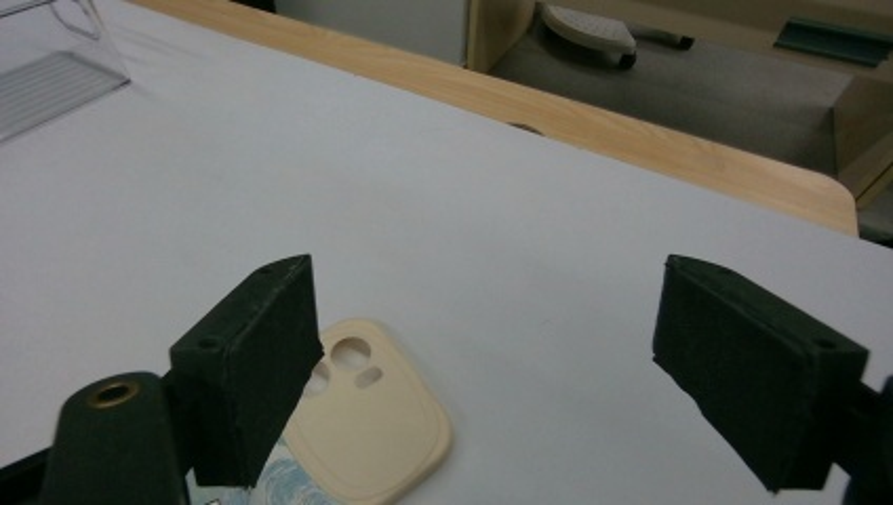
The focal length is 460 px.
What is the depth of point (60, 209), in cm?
28.0
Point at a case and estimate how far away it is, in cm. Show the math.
Pixel: (369, 419)
Endpoints: (302, 464), (415, 370)
Apparent size = sqrt((415 - 302)^2 + (464 - 370)^2) = 147 px
Real size ≈ 6.2 cm
Distance from the camera = focal length * real size / apparent size = 460 * 6.2 / 147 = 19.4 cm
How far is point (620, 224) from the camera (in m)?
0.29
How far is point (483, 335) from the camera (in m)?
0.23
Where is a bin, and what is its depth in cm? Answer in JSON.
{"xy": [53, 72], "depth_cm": 33.7}
